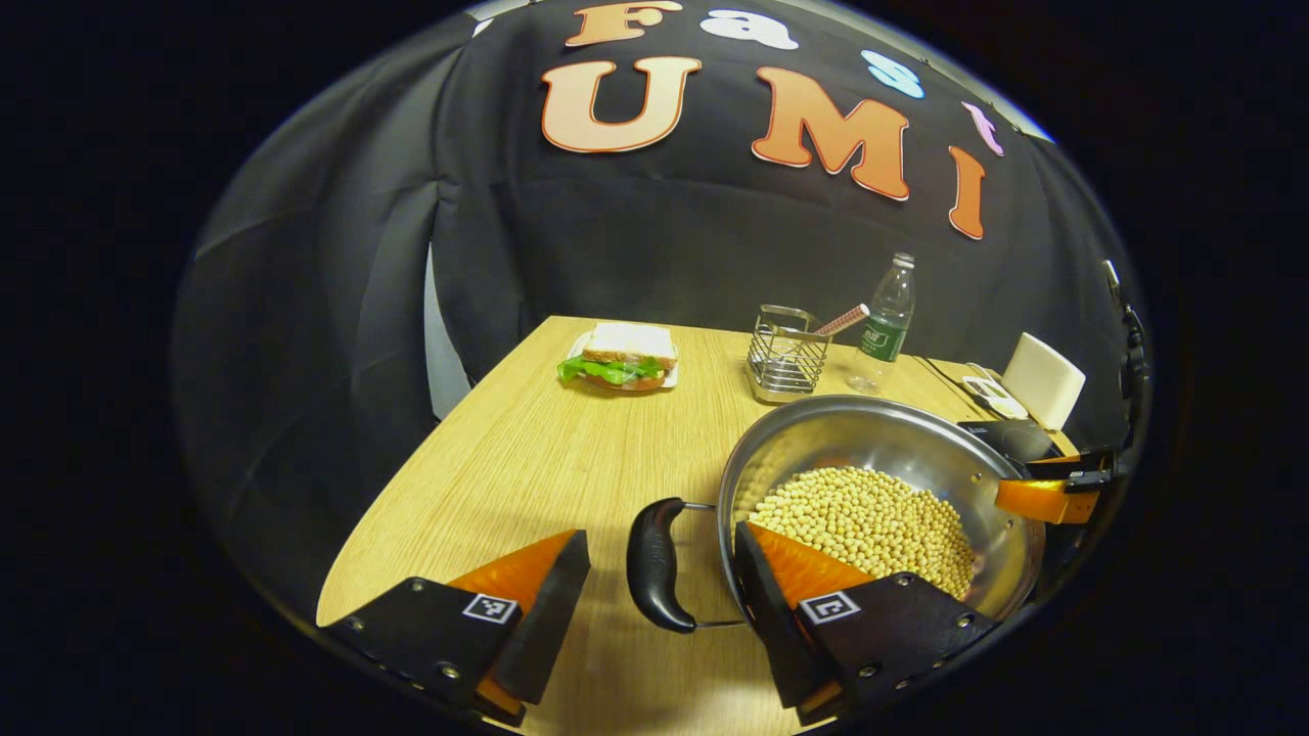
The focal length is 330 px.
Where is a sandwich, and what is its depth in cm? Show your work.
Location: (625, 361)
Edge pixels: (581, 352), (676, 361)
Apparent size = √((676 − 581)² + (361 − 352)²) = 95 px
True size ≈ 10.8 cm
Depth = focal length × true size ÷ apparent size = 330 × 10.8 ÷ 95 = 37.5 cm
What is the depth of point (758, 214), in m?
0.539
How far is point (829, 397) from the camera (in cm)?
22.7
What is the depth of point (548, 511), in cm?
20.9
